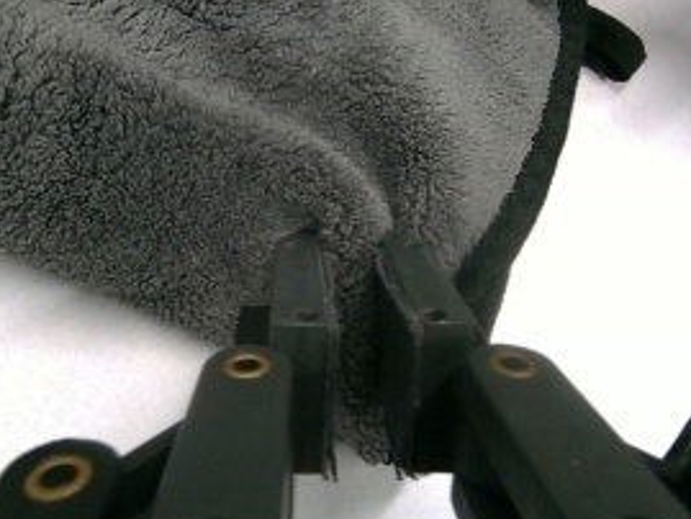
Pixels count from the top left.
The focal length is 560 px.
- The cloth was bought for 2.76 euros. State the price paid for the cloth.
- The cloth cost 2.76 euros.
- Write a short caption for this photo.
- Robot gripper handling a fluffy towel
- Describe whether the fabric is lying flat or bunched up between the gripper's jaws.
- It is bunched up into a fold between the jaws.
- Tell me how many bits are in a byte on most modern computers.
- Eight bits
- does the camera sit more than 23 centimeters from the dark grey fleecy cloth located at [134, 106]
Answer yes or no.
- no
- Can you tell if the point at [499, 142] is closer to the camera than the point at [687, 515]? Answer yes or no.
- no
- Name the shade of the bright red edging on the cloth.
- The edging is black, not red.
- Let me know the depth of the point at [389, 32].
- I'd say 12.4 centimeters.
